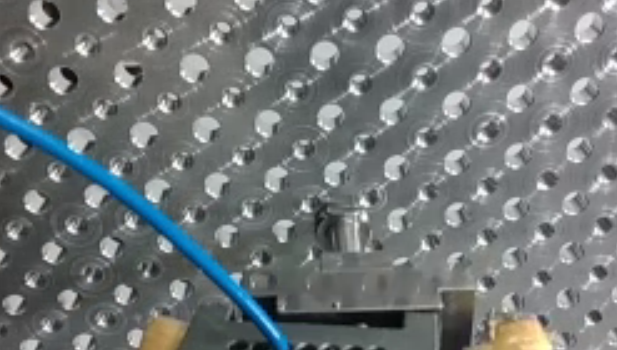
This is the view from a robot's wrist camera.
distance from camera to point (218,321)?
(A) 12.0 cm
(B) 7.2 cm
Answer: A
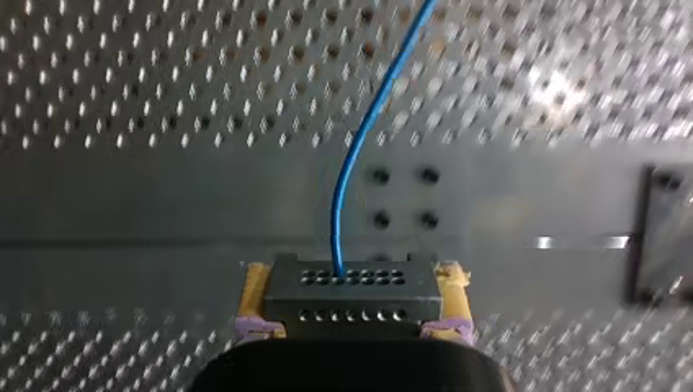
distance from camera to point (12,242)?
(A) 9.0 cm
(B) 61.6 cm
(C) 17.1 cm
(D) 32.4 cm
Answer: D
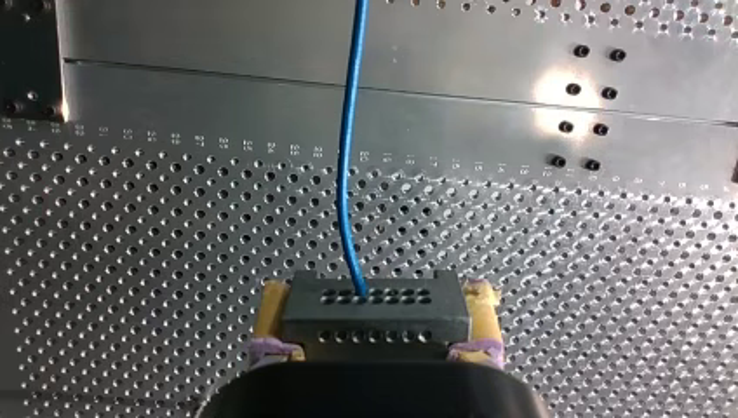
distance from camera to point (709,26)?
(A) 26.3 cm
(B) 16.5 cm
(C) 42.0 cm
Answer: C
